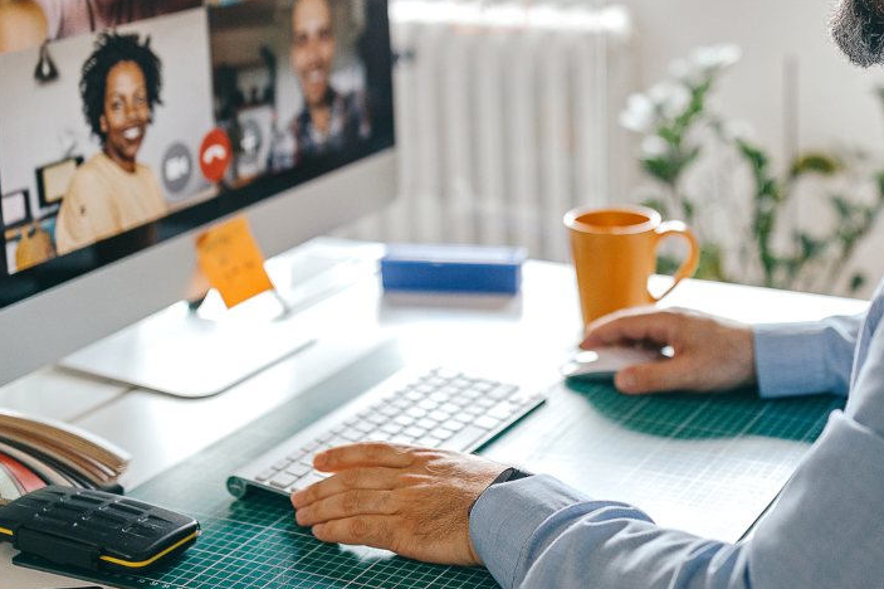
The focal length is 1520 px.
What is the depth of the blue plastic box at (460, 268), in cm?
167.3
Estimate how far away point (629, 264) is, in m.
1.50
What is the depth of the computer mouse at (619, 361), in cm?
142.1
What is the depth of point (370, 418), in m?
1.29
